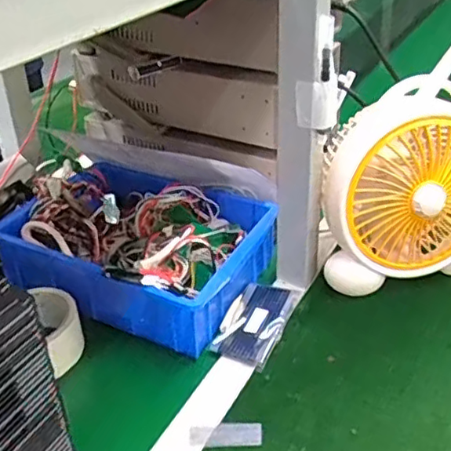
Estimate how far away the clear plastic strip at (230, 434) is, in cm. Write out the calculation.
Endpoints: (189, 436), (262, 434)
True size ~ 6.8 cm
Size in the image = sqrt((262 - 189)**2 + (436 - 434)**2) = 73 px
Focal length ~ 590 px
Depth = focal length * true size / size in the image = 590 * 6.8 / 73 = 55.0 cm
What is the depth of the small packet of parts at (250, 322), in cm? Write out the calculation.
Endpoints: (274, 285), (235, 361)
True size ~ 9.6 cm
Size in the image = sqrt((274 - 235)**2 + (361 - 285)**2) = 85 px
Depth = focal length * true size / size in the image = 590 * 9.6 / 85 = 66.6 cm
